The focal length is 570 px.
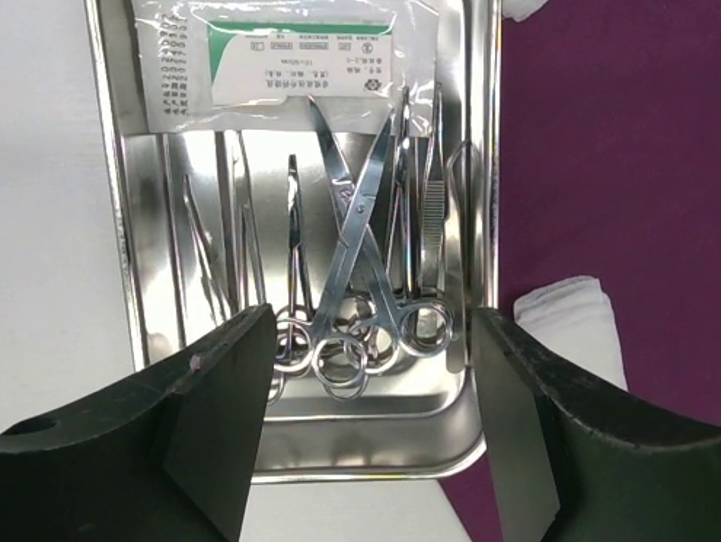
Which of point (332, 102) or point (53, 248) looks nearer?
point (332, 102)

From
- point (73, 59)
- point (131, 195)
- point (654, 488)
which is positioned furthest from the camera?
point (73, 59)

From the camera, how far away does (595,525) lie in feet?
0.200

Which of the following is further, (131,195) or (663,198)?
(663,198)

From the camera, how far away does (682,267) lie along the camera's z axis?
27.8 centimetres

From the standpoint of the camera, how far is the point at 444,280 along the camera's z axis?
28.3 cm

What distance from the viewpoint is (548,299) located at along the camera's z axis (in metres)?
0.278

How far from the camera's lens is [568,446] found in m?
0.068

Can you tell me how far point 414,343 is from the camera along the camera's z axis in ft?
0.931

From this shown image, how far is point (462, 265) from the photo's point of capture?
0.911 feet

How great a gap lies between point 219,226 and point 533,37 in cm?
17.4

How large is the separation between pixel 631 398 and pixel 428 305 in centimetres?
19.3

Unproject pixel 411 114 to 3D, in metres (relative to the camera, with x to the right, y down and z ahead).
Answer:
(0.024, -0.072, 0.261)

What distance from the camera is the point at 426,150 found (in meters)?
0.266

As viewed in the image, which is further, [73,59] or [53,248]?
[53,248]

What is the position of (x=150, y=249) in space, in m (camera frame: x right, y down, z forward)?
(-0.097, -0.010, 0.269)

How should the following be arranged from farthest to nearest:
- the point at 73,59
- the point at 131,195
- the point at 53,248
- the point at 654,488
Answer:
the point at 53,248
the point at 73,59
the point at 131,195
the point at 654,488

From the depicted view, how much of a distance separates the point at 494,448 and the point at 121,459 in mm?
75

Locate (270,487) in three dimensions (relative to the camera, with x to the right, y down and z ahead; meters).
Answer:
(-0.049, 0.118, 0.318)

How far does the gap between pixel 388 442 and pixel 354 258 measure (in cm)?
9.4

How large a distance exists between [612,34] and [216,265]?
0.719ft

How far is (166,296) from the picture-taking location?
28.5 centimetres

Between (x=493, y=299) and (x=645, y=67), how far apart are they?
0.436ft
